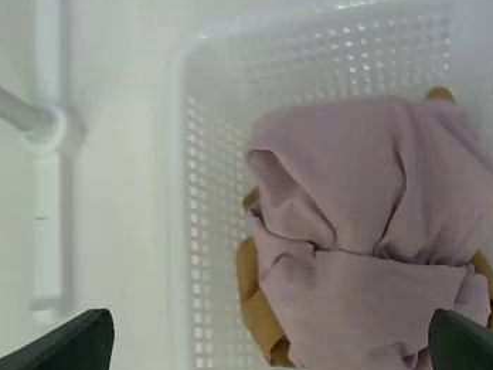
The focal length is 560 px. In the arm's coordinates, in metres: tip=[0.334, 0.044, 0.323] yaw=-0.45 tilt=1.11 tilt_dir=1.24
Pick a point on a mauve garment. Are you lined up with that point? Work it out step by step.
Mauve garment: pixel (376, 210)
Spot straight below the gripper: (347, 352)
Error right in the image ≈ 0.021 m
Error up in the image ≈ 0.085 m
Image right, in the arm's axes = (cos(yaw), sin(yaw)) = (cos(-0.45), sin(-0.45)) = (0.900, -0.435)
Image up, in the arm's axes = (-sin(yaw), cos(yaw)) = (0.435, 0.900)
Move = error right × image right + error up × image up = 0.021 × (0.900, -0.435) + 0.085 × (0.435, 0.900) = (0.056, 0.067) m
New position = tip + move = (0.334, 0.044) + (0.056, 0.067) = (0.390, 0.111) m
Length of the move = √(0.056² + 0.067²) = 0.087 m
Lined up (within 0.02 m)? 0.087 ≥ 0.02, so no
